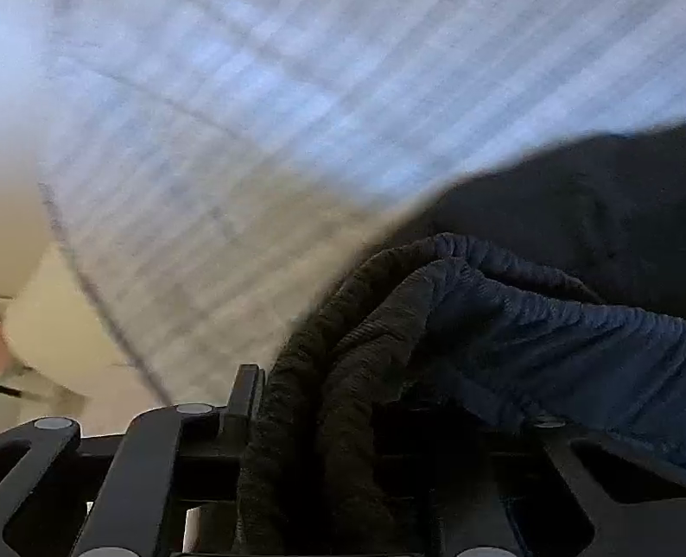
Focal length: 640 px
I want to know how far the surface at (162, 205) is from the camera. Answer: I'd say 17.3 in.
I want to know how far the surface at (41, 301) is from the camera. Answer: I'd say 32.4 in.
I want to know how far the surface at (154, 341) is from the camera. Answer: I'd say 19.8 in.
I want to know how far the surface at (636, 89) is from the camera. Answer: I'd say 9.9 in.
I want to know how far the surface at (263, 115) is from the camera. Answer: I'd say 14.0 in.
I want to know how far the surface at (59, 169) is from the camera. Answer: I'd say 18.9 in.
